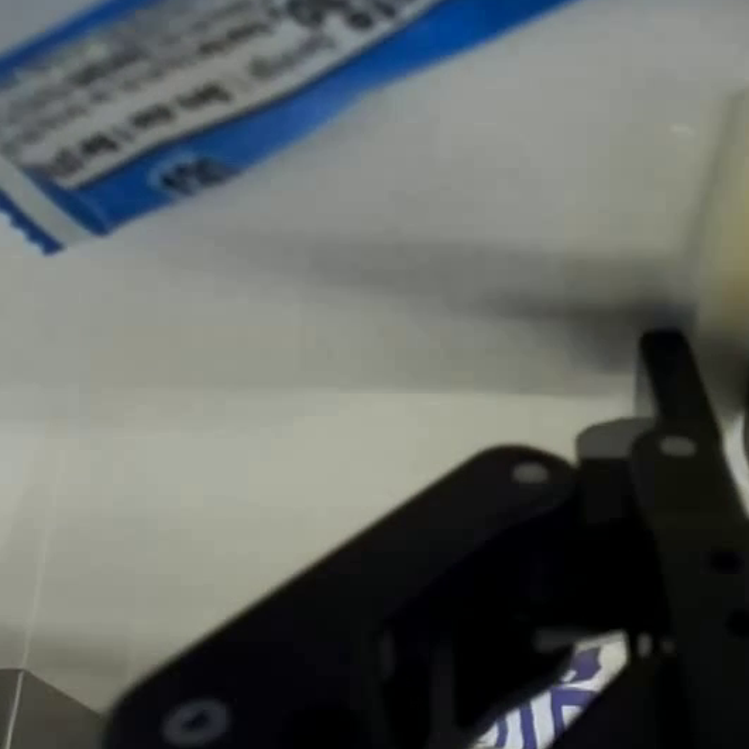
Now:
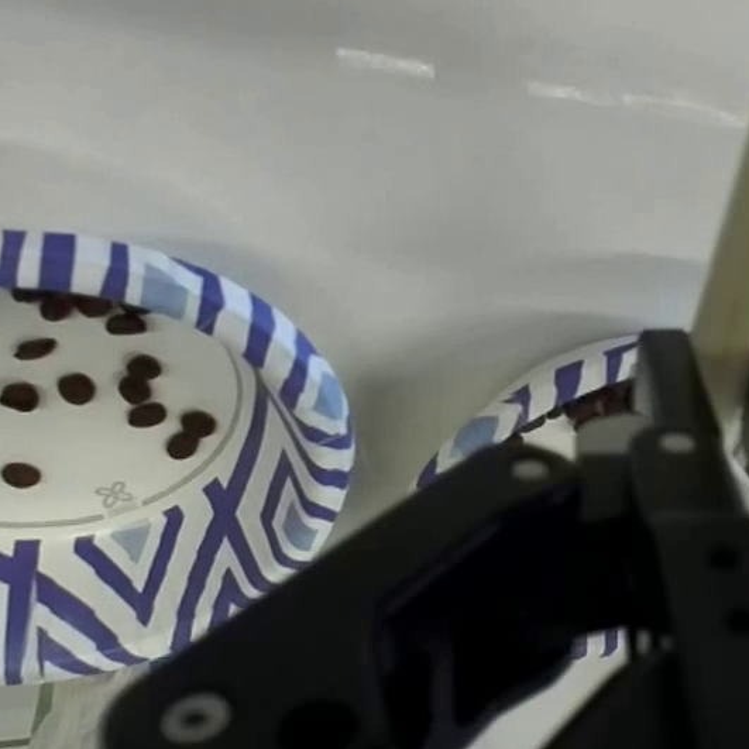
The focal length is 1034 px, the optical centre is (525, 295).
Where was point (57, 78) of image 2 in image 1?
out of view
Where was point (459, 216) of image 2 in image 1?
out of view
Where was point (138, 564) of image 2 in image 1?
hidden
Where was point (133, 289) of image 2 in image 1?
out of view
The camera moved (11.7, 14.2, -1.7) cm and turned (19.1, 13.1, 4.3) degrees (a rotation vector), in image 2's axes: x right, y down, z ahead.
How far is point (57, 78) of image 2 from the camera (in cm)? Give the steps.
In image 1: out of view, so can't triangulate
Depth ≈ 21.6 cm
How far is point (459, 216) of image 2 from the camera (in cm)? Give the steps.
In image 1: out of view, so can't triangulate
Depth ≈ 26.6 cm
